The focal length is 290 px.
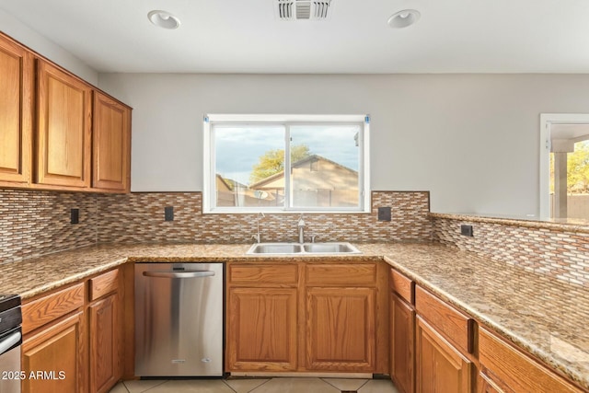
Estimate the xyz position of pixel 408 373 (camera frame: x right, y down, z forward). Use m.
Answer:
(0.64, 1.00, 1.62)

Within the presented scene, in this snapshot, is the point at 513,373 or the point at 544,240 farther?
the point at 544,240

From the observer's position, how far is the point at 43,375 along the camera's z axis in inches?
51.2

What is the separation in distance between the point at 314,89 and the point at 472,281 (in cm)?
193

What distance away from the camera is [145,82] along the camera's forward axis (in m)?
2.50

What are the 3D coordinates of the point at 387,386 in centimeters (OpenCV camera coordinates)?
(61, 125, 188)

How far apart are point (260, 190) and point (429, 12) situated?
1.83 metres

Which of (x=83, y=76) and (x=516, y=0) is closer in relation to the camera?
(x=516, y=0)

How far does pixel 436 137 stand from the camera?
2.55m

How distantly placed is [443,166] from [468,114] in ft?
1.69

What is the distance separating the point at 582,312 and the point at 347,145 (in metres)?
2.00

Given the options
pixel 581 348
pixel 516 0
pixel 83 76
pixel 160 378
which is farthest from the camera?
pixel 83 76

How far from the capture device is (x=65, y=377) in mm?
1430

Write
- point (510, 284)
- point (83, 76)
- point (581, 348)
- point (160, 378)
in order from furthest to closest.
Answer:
point (83, 76), point (160, 378), point (510, 284), point (581, 348)

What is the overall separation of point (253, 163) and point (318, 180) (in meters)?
0.64

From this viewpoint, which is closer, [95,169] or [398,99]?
[95,169]

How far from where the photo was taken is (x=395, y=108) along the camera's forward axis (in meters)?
2.55

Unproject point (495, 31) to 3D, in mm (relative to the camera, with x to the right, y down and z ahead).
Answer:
(1326, -1086, 1881)

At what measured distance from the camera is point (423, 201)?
8.32 ft

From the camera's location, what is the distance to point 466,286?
1.24 metres

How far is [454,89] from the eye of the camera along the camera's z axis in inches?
100

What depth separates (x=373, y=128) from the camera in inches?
100

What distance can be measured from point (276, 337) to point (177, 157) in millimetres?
1697
